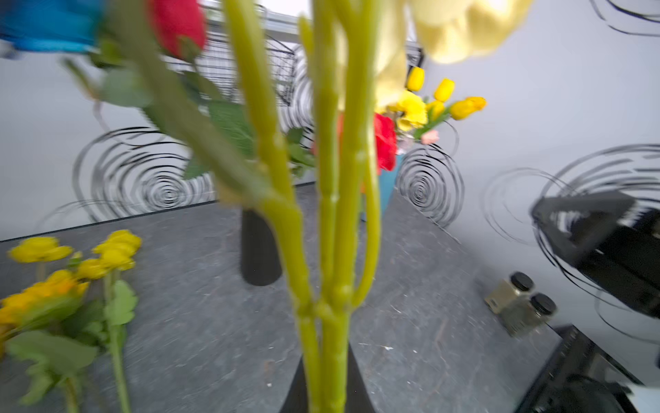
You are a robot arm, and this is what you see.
the surface at x=395, y=280 distance from lens (inches) = 22.9
lens-to-surface at x=587, y=152 distance (inches) = 19.7
the surface at x=103, y=344 camera distance (inches) = 14.3
the surface at x=414, y=126 depth from viewpoint (inches) = 17.3
sensor-to-surface at x=126, y=358 distance (inches) = 14.4
real distance the surface at x=414, y=126 to the surface at x=394, y=374 (inches) = 17.1
estimated 3D distance, the surface at x=56, y=370 to the surface at x=587, y=152 (inches) = 40.1
